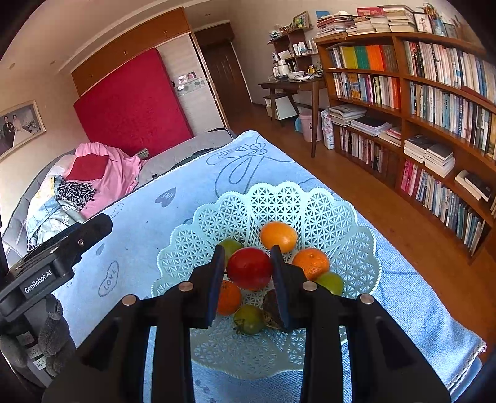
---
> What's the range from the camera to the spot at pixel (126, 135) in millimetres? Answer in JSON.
{"answer_mm": 2588}
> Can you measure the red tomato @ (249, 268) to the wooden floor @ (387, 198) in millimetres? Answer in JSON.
{"answer_mm": 1400}
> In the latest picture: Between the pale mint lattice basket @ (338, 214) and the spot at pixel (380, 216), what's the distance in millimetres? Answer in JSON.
{"answer_mm": 1114}
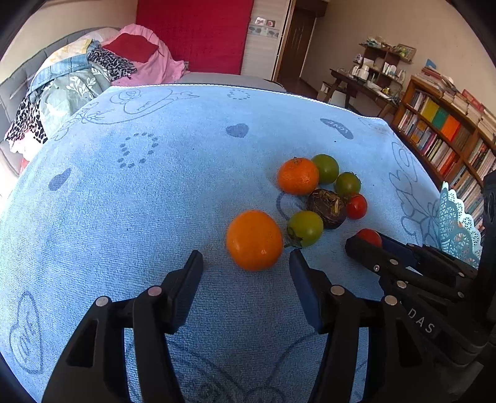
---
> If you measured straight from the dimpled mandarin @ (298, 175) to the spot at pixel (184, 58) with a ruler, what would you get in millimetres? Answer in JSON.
{"answer_mm": 3034}
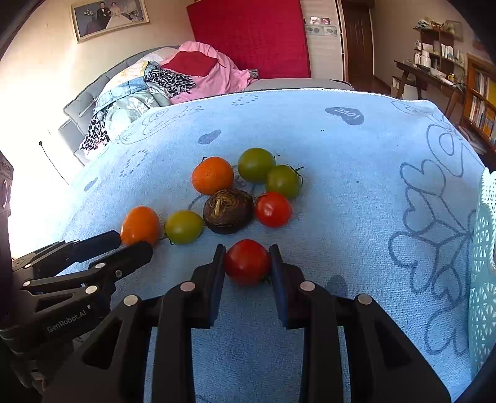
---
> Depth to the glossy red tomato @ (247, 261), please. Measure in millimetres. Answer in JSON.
{"answer_mm": 106}
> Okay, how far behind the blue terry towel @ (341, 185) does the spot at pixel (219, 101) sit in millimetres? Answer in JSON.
{"answer_mm": 227}
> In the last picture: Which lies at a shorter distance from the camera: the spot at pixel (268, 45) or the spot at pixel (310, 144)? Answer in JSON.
{"answer": "spot at pixel (310, 144)"}
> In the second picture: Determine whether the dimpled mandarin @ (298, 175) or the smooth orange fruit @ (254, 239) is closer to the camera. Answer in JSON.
{"answer": "smooth orange fruit"}
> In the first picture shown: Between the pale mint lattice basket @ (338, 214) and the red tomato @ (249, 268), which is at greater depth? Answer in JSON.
{"answer": "pale mint lattice basket"}
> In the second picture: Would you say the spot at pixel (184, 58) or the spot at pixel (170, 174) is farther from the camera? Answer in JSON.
{"answer": "spot at pixel (184, 58)"}
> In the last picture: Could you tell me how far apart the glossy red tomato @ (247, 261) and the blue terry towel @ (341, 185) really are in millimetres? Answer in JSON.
{"answer_mm": 113}
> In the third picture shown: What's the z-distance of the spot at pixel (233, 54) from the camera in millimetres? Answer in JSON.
{"answer_mm": 2341}
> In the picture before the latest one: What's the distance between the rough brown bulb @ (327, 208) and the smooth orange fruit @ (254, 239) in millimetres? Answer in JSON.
{"answer_mm": 78}
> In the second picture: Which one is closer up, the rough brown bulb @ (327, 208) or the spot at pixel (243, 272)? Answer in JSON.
{"answer": "spot at pixel (243, 272)"}
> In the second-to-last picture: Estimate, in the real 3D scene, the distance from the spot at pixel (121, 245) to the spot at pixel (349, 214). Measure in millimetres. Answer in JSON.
{"answer_mm": 205}
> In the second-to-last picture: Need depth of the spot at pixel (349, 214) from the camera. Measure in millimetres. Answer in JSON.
{"answer_mm": 172}
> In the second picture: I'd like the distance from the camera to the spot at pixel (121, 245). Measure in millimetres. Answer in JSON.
{"answer_mm": 118}
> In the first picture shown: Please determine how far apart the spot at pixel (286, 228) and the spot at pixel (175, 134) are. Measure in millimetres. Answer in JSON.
{"answer_mm": 3077}
